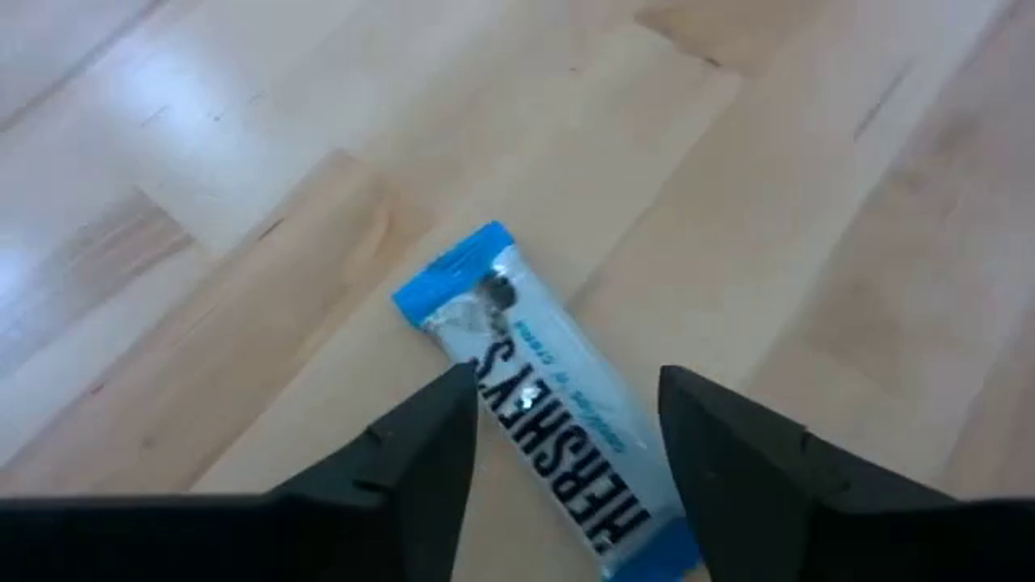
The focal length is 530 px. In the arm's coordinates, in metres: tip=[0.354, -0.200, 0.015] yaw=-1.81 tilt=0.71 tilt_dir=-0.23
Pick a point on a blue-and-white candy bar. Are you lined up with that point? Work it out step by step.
Blue-and-white candy bar: pixel (534, 406)
Going straight down, the gripper lands at: (566, 397)
Error right in the picture ~ -0.008 m
Error up in the picture ~ -0.002 m
Picture right, in the arm's axes = (cos(yaw), sin(yaw)) = (cos(-1.81), sin(-1.81)) = (-0.237, -0.972)
Picture up, in the arm's axes = (-sin(yaw), cos(yaw)) = (0.972, -0.237)
Move = error right * picture right + error up * picture up = -0.008 * (-0.237, -0.972) + (-0.002) * (0.972, -0.237) = (0.000, 0.008) m
New position = tip + move = (0.354, -0.200) + (0.000, 0.008) = (0.354, -0.192) m
Length of the move = sqrt(0.000**2 + 0.008**2) = 0.008 m
Lined up (within 0.02 m)? 0.008 < 0.02, so yes
